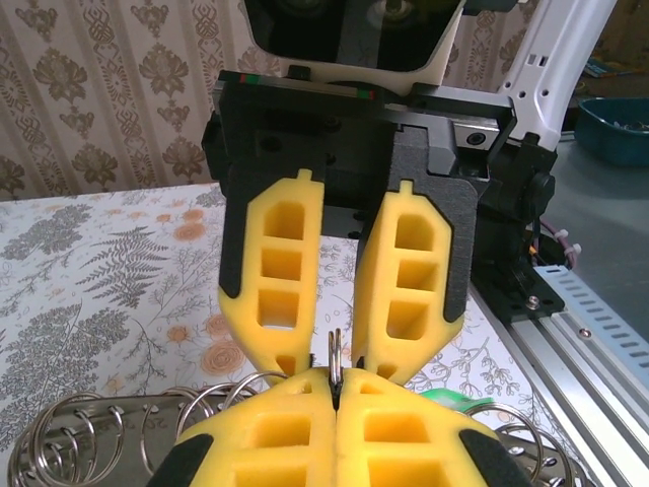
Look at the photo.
the surface at (169, 212) distance to camera: 55 centimeters
the surface at (325, 418) to the surface at (60, 281) straight line: 48 centimeters
depth reading for the surface at (394, 414): 7 centimeters
camera-to-surface at (60, 281) distance: 44 centimeters
viewer distance to the surface at (216, 174): 14 centimeters
